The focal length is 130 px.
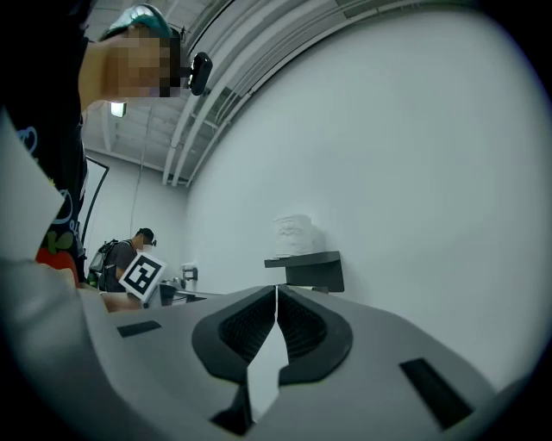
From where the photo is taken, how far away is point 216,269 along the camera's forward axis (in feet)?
2.353

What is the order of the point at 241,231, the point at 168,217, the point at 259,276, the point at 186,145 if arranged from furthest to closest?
1. the point at 168,217
2. the point at 186,145
3. the point at 241,231
4. the point at 259,276

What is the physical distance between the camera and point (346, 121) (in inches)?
13.39

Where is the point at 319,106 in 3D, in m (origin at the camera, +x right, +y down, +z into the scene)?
(0.179, -0.476, 0.431)

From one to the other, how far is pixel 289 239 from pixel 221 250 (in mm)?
577

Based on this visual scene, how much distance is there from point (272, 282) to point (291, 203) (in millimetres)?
273

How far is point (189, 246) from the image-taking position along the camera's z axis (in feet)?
4.418

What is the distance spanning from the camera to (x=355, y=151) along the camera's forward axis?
0.309m

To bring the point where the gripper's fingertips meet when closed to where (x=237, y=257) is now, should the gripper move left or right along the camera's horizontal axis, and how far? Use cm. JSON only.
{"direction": "left", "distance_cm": 17.6}

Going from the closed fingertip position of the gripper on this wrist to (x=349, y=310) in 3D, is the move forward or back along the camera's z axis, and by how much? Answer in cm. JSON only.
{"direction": "back", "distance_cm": 4.4}

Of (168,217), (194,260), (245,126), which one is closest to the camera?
(245,126)

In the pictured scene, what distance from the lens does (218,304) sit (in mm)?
69

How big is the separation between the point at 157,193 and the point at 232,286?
2.484 meters

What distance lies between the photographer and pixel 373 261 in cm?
23.8

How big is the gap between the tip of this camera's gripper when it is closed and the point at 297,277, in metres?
0.276

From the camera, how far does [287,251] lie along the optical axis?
11.04 inches

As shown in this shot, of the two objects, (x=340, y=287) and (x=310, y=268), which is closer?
(x=340, y=287)

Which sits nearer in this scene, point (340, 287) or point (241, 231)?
point (340, 287)

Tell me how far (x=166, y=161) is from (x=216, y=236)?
176.0 cm

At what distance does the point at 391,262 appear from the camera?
21.2 centimetres

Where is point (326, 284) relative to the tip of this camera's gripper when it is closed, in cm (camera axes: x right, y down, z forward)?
(13.0, 10.9, 18.6)

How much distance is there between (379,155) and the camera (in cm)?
26.4

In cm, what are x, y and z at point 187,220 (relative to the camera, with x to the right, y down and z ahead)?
(-132.4, 0.6, 171.9)

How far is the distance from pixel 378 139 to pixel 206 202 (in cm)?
127.8

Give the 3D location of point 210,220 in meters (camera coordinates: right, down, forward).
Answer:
(-0.527, 0.003, 0.963)

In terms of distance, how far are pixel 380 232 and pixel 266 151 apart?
0.596 meters

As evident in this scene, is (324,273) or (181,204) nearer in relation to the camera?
(324,273)
